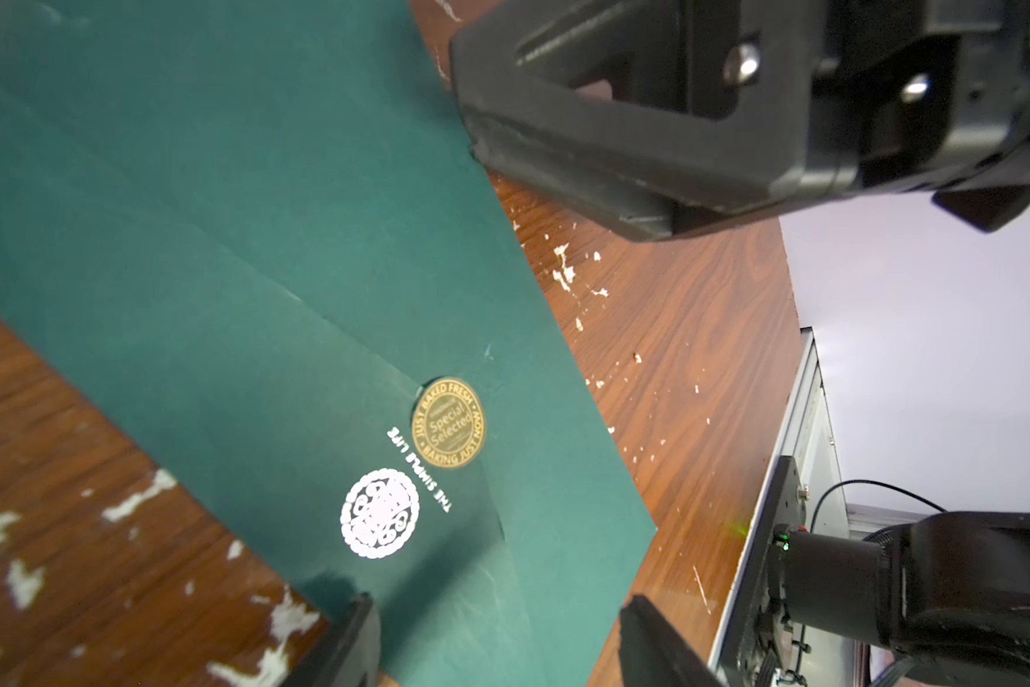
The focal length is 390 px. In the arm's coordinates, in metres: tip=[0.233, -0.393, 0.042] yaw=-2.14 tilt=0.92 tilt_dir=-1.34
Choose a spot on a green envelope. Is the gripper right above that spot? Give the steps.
Green envelope: at (220, 214)
Where the gripper would land: (442, 578)
Error right in the picture ≈ -0.059 m
Error up in the picture ≈ 0.080 m
Picture right, in the arm's axes = (cos(yaw), sin(yaw)) = (cos(-2.14), sin(-2.14)) = (-0.539, -0.842)
Picture up, in the arm's axes = (-sin(yaw), cos(yaw)) = (0.842, -0.539)
Move = error right × picture right + error up × picture up = -0.059 × (-0.539, -0.842) + 0.080 × (0.842, -0.539) = (0.099, 0.007) m
Target = tip + move = (0.233, -0.393) + (0.099, 0.007) = (0.332, -0.386) m
Distance to move = √(0.099² + 0.007²) = 0.099 m
Lined up (within 0.02 m)? 0.099 ≥ 0.02, so no
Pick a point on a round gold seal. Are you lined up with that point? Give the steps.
Round gold seal: at (450, 426)
Where the gripper would land: (442, 578)
Error right in the picture ≈ 0.001 m
Error up in the picture ≈ 0.040 m
Picture right, in the arm's axes = (cos(yaw), sin(yaw)) = (cos(-2.14), sin(-2.14)) = (-0.539, -0.842)
Picture up, in the arm's axes = (-sin(yaw), cos(yaw)) = (0.842, -0.539)
Move = error right × picture right + error up × picture up = 0.001 × (-0.539, -0.842) + 0.040 × (0.842, -0.539) = (0.033, -0.022) m
Target = tip + move = (0.233, -0.393) + (0.033, -0.022) = (0.266, -0.415) m
Distance to move = √(0.033² + (-0.022)²) = 0.040 m
Lined up (within 0.02 m)? 0.040 ≥ 0.02, so no
